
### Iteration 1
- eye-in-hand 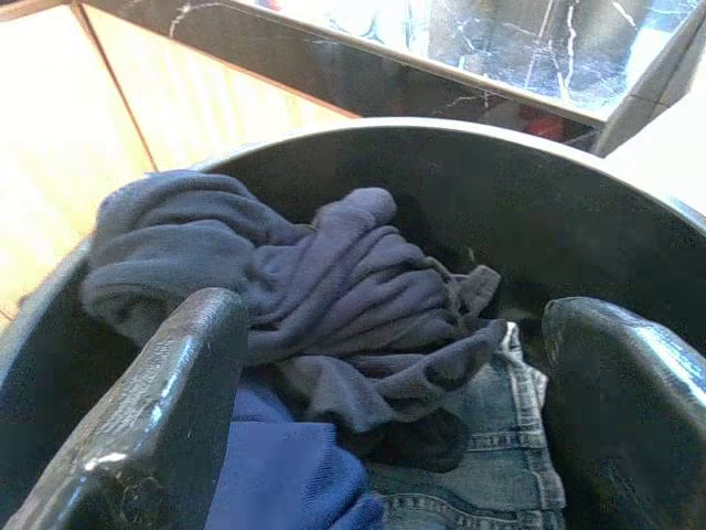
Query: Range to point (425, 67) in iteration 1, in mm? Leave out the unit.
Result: 417

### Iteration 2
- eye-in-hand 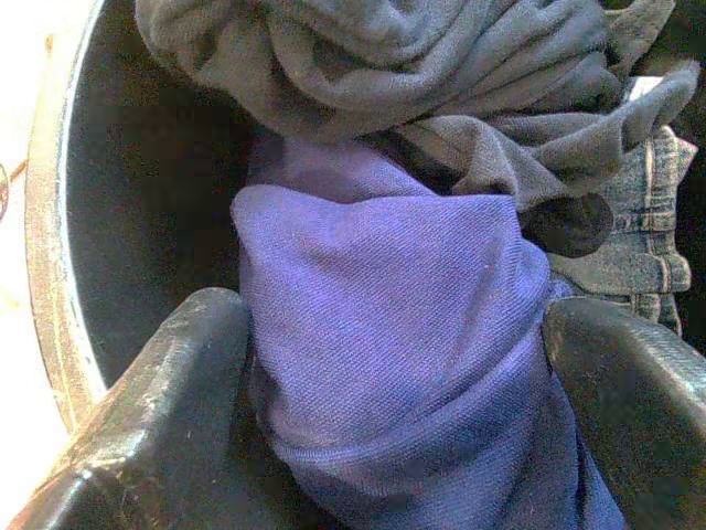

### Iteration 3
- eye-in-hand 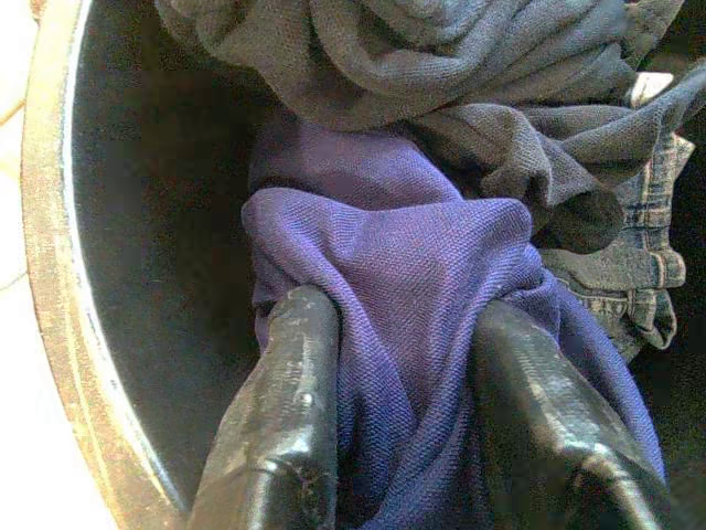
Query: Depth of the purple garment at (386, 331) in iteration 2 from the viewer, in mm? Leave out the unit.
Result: 92
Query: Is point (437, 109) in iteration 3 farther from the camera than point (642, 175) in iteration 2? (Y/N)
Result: N

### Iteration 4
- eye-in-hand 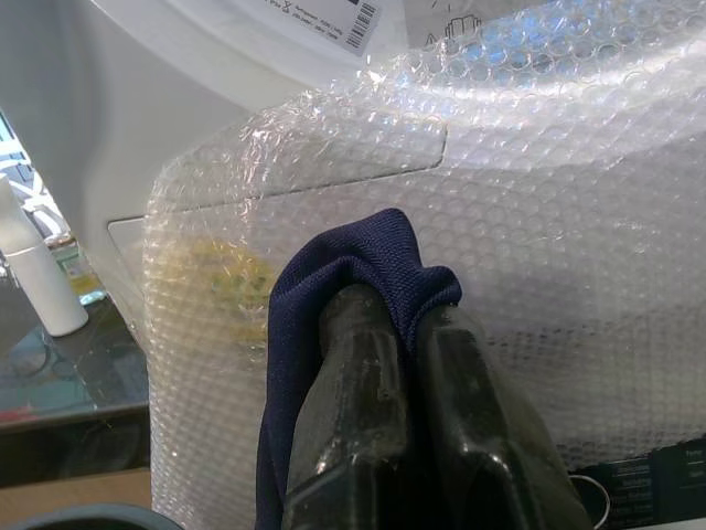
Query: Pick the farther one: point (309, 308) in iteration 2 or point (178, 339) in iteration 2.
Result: point (309, 308) in iteration 2

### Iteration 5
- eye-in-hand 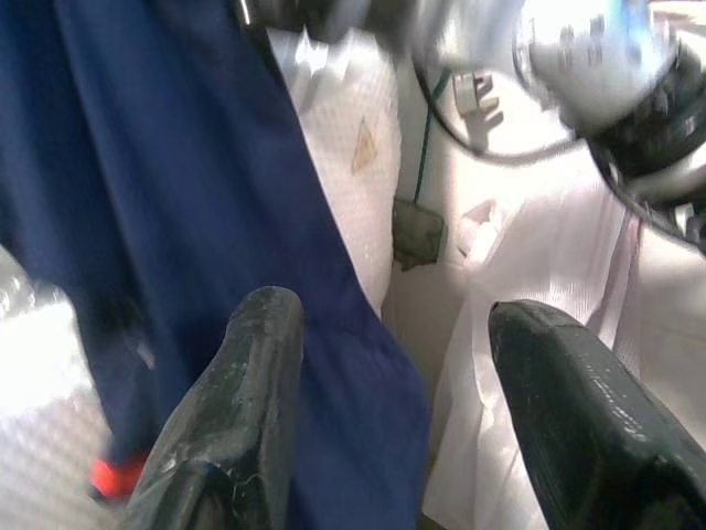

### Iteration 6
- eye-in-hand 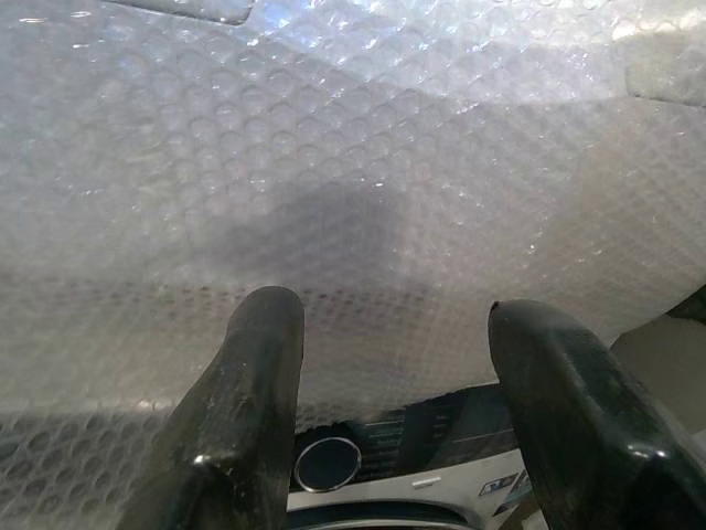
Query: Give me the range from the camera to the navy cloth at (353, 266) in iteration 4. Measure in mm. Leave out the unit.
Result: 96
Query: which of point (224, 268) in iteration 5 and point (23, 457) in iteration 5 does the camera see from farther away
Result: point (23, 457) in iteration 5
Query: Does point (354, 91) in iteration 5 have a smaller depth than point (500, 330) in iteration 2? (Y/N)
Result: N
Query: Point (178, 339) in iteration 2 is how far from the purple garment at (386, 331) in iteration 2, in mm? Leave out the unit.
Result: 40
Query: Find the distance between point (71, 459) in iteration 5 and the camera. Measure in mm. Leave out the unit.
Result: 231
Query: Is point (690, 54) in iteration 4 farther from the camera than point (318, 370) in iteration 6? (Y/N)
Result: N
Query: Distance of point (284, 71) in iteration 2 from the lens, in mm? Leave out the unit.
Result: 108
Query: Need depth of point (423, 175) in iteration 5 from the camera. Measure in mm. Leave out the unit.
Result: 499
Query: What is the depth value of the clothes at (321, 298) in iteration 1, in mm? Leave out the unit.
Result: 214
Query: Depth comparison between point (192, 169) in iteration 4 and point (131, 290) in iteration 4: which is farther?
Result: point (131, 290) in iteration 4
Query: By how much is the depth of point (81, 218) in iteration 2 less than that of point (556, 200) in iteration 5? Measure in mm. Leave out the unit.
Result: 265
